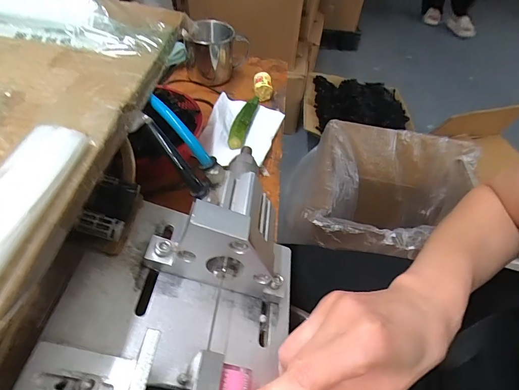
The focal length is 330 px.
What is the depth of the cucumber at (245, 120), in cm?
43.0
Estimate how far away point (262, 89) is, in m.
0.460
